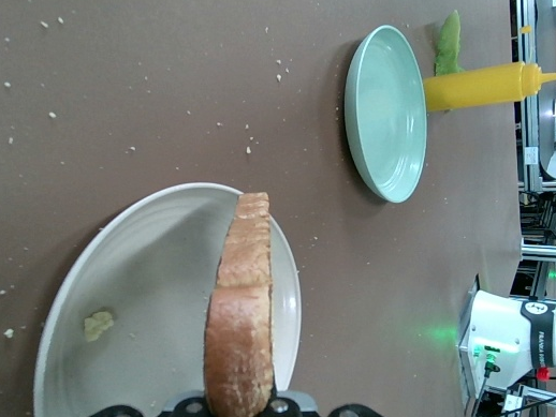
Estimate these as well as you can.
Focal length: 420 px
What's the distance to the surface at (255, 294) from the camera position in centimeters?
12.4 cm.

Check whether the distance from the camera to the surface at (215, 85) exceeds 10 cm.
Yes.

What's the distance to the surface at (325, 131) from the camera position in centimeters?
40.5 cm.

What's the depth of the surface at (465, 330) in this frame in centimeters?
81.2 cm.

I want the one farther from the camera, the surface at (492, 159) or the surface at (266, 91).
The surface at (492, 159).

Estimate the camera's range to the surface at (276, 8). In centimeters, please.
34.3 cm.

